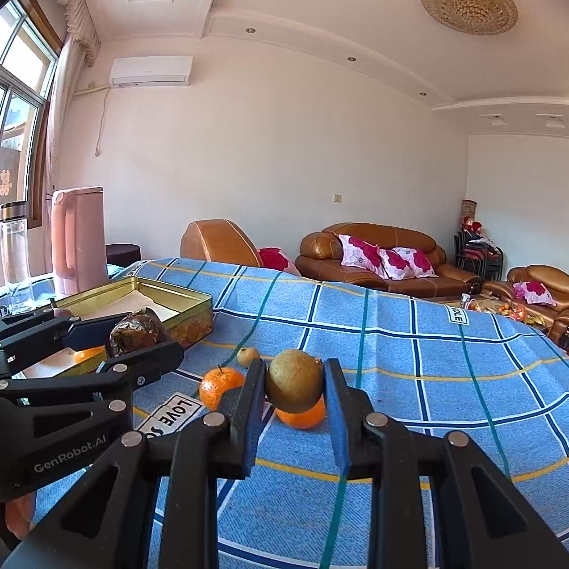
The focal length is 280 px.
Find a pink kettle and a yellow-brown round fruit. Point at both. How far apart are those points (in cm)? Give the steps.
Pink kettle: pixel (76, 215), depth ≈ 39.2 cm
Yellow-brown round fruit: pixel (294, 376), depth ≈ 10.8 cm
Gap in the image plane ≈ 45.8 cm
Depth gap = 39.2 - 10.8 = 28.4 cm
Distance = √(gap in the image plane² + depth gap²) = √(45.8² + 28.4²) = 53.9 cm
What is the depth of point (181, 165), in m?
2.18
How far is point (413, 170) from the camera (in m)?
3.14
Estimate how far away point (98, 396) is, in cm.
9.0
